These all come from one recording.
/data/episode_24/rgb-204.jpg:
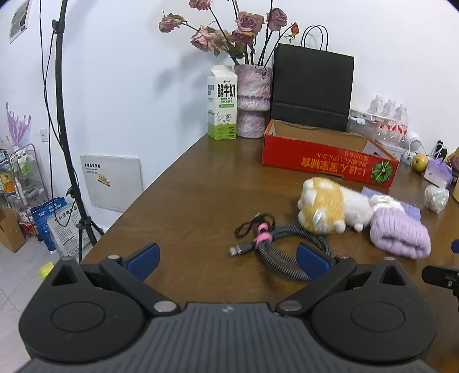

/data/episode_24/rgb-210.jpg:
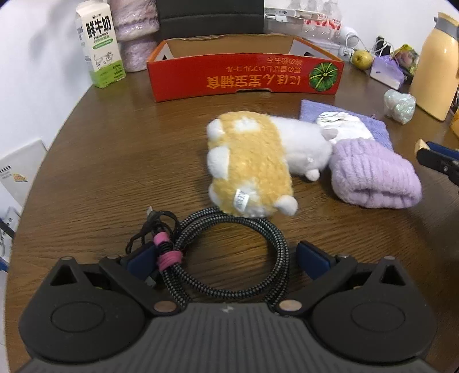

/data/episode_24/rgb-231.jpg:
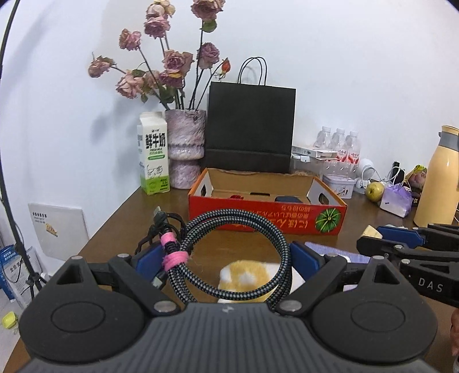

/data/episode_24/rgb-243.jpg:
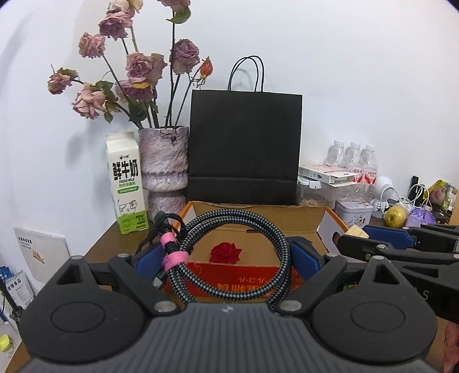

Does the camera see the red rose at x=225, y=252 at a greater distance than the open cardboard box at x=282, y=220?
No
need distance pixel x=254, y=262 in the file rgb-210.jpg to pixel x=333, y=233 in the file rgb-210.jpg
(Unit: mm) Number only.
71
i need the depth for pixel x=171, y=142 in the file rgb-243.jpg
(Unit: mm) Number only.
450
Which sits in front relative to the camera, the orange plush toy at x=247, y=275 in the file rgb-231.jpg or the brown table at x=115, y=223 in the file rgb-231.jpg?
orange plush toy
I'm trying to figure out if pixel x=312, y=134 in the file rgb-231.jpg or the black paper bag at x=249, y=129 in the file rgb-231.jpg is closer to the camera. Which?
black paper bag at x=249, y=129 in the file rgb-231.jpg
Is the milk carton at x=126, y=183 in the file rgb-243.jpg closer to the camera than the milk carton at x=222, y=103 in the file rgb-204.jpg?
Yes
